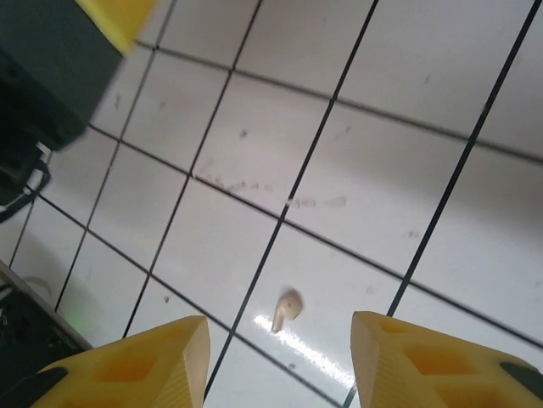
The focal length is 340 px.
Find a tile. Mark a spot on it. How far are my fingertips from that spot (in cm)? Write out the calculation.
Where the fingertips would meet: at (278, 331), depth ≈ 9.3 cm
Tile: at (428, 61), depth ≈ 23.0 cm
Forward = object depth − fingertip depth = 23.0 − 9.3 = 13.7 cm
Right of the fingertips ≈ 10.7 cm
Down from the fingertips ≈ -13.5 cm
Total distance = √(forward² + right² + down²) = √(13.7² + 10.7² + (-13.5)²) = 22.0 cm
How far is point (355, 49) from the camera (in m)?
0.25
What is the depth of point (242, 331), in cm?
26.8
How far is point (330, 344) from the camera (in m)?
0.24
